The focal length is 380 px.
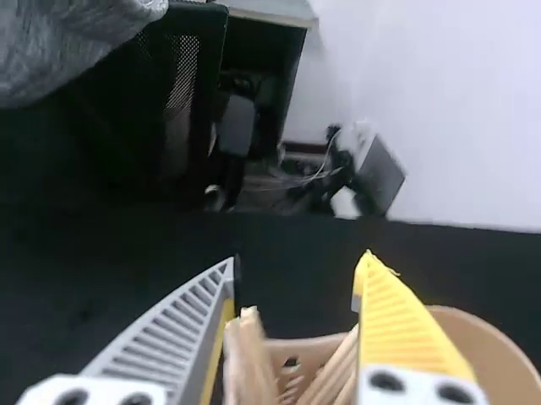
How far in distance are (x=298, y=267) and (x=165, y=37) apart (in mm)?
303

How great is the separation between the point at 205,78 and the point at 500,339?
42.4cm

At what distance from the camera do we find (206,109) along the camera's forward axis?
544 mm

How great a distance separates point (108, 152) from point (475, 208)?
2.545ft

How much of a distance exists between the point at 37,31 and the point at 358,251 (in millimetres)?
401

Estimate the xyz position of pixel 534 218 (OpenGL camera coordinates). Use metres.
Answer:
(0.519, -0.040, -0.731)

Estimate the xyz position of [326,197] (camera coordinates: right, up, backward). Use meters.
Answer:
(0.241, 0.000, -1.414)

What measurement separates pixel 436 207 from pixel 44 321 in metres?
0.92

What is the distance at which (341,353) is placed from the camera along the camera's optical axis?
0.675 feet

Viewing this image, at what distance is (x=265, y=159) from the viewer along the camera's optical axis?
156.7cm

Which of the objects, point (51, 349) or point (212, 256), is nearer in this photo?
point (51, 349)

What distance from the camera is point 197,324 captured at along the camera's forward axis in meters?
0.10

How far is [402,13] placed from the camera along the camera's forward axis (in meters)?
1.14

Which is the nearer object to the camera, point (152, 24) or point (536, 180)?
point (152, 24)

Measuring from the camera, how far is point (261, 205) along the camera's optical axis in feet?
4.73

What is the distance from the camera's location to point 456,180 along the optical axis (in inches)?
36.60

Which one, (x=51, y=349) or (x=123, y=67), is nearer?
(x=51, y=349)

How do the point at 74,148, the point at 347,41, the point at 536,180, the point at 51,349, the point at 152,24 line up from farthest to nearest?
the point at 347,41 → the point at 536,180 → the point at 74,148 → the point at 152,24 → the point at 51,349

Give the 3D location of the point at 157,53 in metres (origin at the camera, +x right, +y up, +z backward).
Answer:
(-0.120, 0.167, -0.447)

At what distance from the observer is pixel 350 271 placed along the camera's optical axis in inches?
18.06

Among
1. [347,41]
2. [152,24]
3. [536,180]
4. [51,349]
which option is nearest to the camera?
[51,349]

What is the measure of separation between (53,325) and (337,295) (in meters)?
0.29

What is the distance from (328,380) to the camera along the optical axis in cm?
21.2
